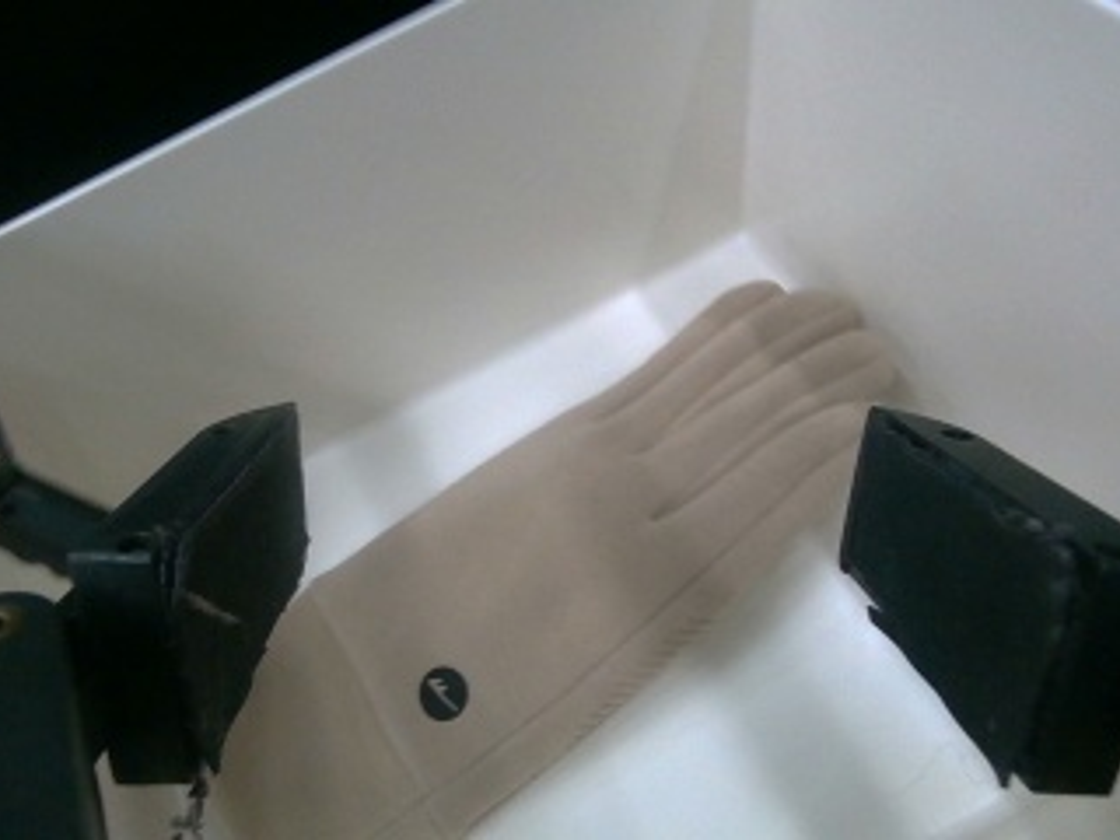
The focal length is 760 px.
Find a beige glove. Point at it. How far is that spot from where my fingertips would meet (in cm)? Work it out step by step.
Where the fingertips would meet: at (559, 463), depth ≈ 11.2 cm
Beige glove: at (600, 509), depth ≈ 22.1 cm
Forward = object depth - fingertip depth = 22.1 - 11.2 = 10.9 cm
Right of the fingertips ≈ 2.0 cm
Down from the fingertips ≈ 2.0 cm
Total distance = √(forward² + right² + down²) = √(10.9² + 2.0² + 2.0²) = 11.3 cm
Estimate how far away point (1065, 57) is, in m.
0.141
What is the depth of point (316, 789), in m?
0.220
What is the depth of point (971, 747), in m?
0.203
